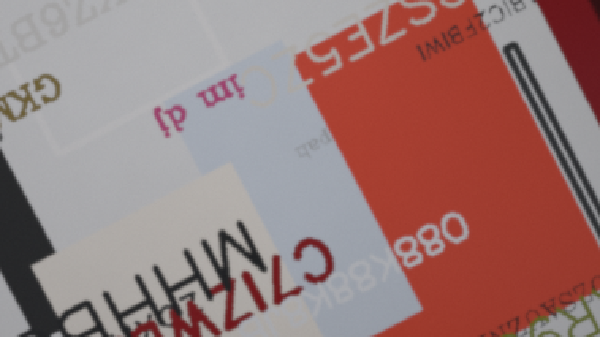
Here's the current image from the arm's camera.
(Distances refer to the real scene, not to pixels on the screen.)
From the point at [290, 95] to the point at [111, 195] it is 48 mm.
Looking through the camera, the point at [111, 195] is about 125 mm away.
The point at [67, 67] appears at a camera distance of 125 mm.
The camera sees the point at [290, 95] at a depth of 125 mm.
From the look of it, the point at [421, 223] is 124 mm from the camera.
